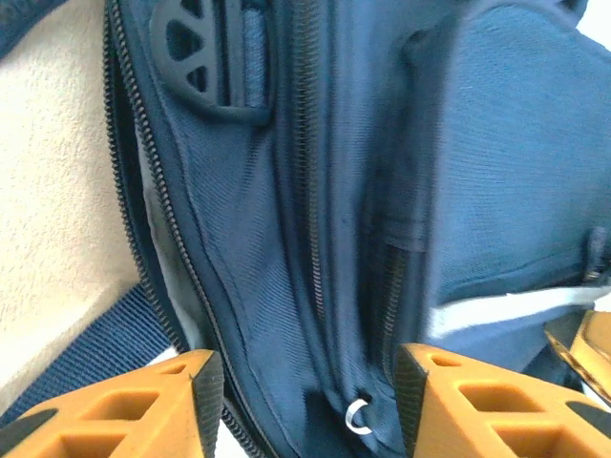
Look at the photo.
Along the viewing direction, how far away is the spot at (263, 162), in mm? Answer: Approximately 113 mm
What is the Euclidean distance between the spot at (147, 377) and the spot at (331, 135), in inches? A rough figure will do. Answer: Approximately 3 in
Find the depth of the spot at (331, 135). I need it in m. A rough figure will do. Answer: Approximately 0.11 m
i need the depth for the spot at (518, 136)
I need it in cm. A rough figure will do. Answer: Approximately 17 cm
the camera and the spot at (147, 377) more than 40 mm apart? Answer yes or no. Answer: Yes
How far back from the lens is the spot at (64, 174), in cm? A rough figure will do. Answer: Approximately 10 cm
